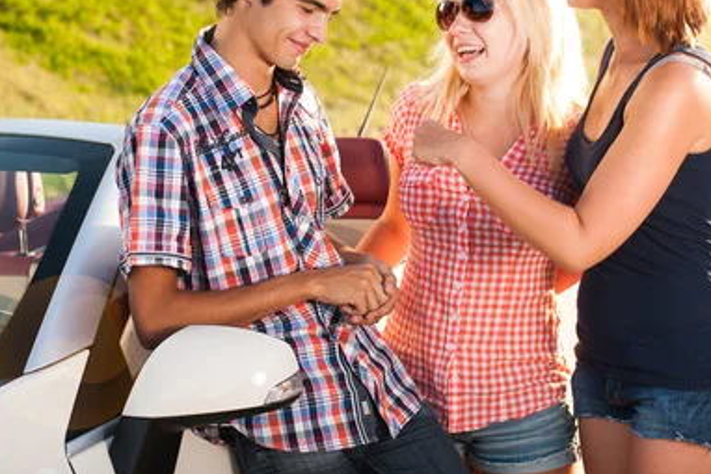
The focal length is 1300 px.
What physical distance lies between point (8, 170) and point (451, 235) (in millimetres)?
981

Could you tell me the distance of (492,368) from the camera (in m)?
2.74

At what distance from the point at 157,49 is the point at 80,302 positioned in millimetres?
19351

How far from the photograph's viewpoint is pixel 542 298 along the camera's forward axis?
283 centimetres

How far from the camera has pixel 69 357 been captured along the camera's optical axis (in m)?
2.19

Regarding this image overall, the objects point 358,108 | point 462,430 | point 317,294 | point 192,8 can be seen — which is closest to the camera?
point 317,294

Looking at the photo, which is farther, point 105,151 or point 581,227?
point 105,151

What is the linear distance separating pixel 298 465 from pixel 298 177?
54 centimetres

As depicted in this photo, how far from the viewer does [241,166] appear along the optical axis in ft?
7.65

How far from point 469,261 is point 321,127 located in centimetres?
43

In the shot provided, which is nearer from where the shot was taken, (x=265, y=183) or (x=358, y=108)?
(x=265, y=183)

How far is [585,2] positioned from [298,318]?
85 centimetres

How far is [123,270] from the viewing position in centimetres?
236

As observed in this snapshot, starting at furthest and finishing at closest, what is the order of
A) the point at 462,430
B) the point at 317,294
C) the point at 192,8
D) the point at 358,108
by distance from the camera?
1. the point at 192,8
2. the point at 358,108
3. the point at 462,430
4. the point at 317,294

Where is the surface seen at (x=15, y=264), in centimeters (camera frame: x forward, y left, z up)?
(271, 71, -6)

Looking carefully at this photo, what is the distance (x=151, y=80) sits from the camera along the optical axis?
19537 mm

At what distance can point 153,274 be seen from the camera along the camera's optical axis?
7.28 ft

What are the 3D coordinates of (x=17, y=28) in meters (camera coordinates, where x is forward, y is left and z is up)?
(19.91, 5.23, 3.23)

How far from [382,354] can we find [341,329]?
5.0 inches

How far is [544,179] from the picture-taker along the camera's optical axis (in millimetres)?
2811

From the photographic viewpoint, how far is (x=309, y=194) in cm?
248

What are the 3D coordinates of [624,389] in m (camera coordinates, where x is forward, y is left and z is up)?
(2.57, -0.52, -0.30)

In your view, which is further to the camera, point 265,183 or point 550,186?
point 550,186
